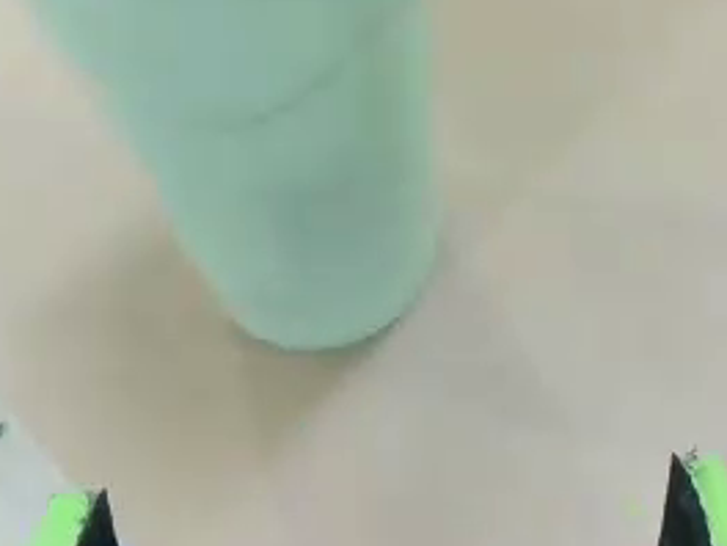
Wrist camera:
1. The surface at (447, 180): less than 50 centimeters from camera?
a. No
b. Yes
b
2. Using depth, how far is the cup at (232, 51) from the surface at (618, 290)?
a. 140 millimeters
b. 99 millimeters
a
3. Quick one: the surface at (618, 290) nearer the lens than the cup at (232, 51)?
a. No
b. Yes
a
